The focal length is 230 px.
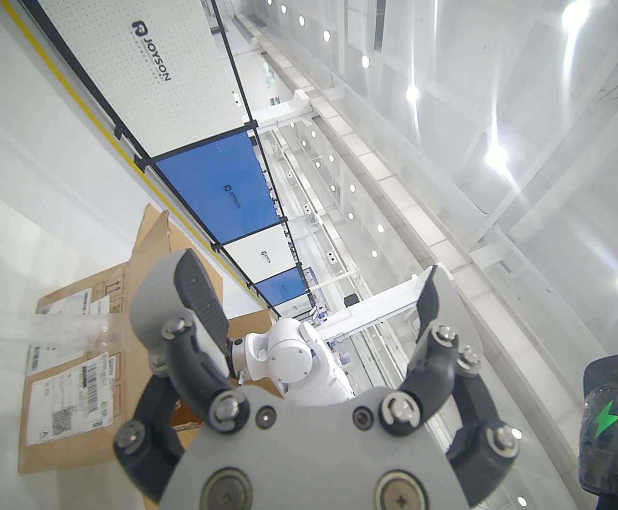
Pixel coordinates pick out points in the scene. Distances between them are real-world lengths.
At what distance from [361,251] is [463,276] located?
175.53 inches

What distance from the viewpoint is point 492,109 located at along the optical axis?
6422mm

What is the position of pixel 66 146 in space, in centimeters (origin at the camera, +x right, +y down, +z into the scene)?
(-148.9, -65.1, 126.8)

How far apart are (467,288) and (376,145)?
7270mm

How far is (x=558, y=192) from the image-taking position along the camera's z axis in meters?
5.635

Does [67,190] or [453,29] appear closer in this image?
[67,190]

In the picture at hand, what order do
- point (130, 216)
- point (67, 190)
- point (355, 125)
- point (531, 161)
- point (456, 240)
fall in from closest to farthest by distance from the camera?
point (67, 190)
point (130, 216)
point (531, 161)
point (456, 240)
point (355, 125)

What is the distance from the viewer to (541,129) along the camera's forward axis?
549.9 centimetres

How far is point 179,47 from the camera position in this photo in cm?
159.9

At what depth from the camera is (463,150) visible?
773.8cm

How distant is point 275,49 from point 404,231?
11845 millimetres

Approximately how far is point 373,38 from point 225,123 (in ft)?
34.176

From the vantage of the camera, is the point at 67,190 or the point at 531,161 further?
the point at 531,161

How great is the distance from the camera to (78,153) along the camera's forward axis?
135.3 centimetres

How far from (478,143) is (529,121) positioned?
158.5 cm

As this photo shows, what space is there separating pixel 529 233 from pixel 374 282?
5731 mm

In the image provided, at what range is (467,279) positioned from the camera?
8.095 meters

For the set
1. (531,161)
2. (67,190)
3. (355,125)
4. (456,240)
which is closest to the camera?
(67,190)

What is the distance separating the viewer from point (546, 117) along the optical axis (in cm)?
526.9

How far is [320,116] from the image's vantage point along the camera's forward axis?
451.68 inches

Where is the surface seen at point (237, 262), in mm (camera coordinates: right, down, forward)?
(-1298, 134, 3873)

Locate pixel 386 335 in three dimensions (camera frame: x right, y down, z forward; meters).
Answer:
(3.141, 3.548, 10.136)

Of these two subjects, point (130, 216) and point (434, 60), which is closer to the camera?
point (130, 216)
